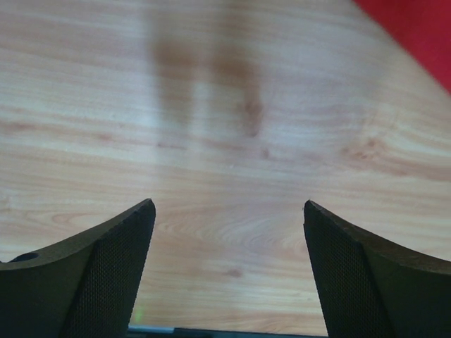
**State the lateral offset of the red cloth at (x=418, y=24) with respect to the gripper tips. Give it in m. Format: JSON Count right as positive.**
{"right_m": 0.110}

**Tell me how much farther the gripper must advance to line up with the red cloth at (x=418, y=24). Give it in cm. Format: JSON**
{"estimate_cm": 8.6}

